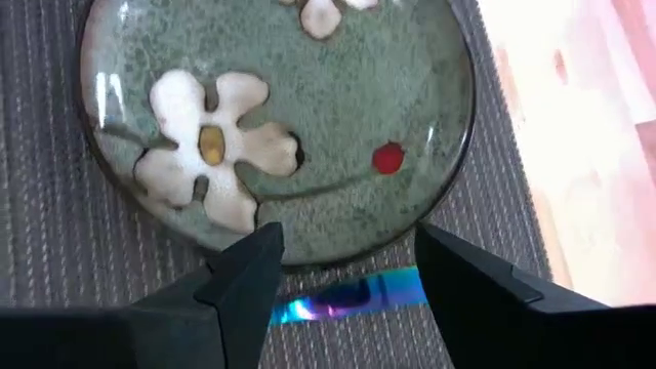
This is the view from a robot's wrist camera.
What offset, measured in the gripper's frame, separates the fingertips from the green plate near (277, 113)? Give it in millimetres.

40 millimeters to the left, 26 millimeters up, 103 millimeters forward.

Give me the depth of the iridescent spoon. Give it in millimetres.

Approx. 183 millimeters.

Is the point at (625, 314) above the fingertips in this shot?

No.

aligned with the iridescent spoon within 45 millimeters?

No.

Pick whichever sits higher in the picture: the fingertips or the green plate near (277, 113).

The green plate near (277, 113).

